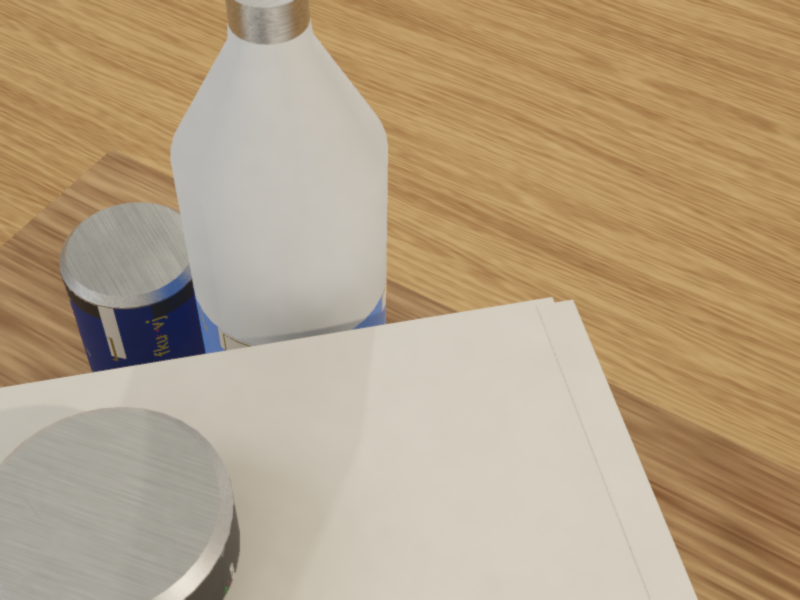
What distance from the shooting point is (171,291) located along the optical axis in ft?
1.913

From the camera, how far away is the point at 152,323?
59.0 centimetres

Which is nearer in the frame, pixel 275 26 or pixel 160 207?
pixel 275 26

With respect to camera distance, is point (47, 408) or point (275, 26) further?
point (47, 408)

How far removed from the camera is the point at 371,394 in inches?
17.81

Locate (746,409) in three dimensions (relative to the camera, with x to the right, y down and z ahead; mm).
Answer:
(423, 134, 1412)

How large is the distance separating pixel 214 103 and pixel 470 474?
16.9 cm

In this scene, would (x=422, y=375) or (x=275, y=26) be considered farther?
(x=422, y=375)

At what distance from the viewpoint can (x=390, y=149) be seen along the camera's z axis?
169.8cm

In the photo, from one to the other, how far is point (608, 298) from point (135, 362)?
1001mm

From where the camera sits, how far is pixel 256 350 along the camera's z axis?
18.32 inches

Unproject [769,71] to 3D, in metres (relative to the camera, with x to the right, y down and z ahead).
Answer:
(0.585, -0.362, 1.829)

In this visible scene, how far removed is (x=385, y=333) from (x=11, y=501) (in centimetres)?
16.2

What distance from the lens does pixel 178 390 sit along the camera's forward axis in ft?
1.483

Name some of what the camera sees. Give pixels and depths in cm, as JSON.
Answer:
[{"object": "bottle", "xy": [281, 187], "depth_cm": 43.6}]

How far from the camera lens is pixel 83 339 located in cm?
62.2

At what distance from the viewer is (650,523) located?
16.44 inches

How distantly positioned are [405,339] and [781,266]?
1.209m
